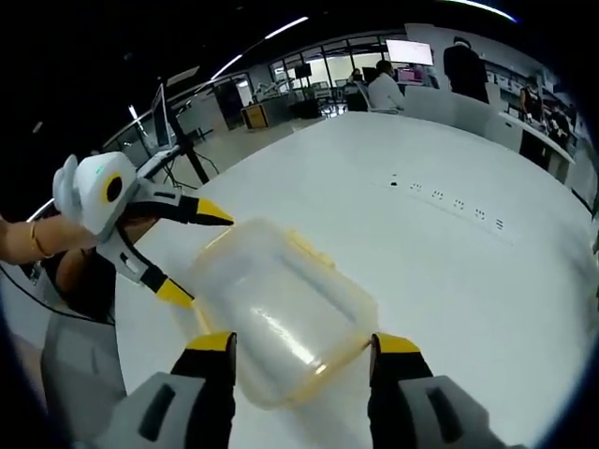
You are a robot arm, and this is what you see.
Which is further into the scene, the counter @ <440, 150> or point <423, 201>?
(1) point <423, 201>
(2) the counter @ <440, 150>
2
Need the closer of point <401, 121> and point <371, 134> to the camera.
(1) point <401, 121>
(2) point <371, 134>
2
Tell me how far into the scene point <191, 242> sits, measured from the camera.
(1) 651 mm
(2) 350 mm
2
What is the Euclidean distance between point <401, 121> and the counter @ <440, 150>?
(1) 335 mm
(2) 562 mm
1
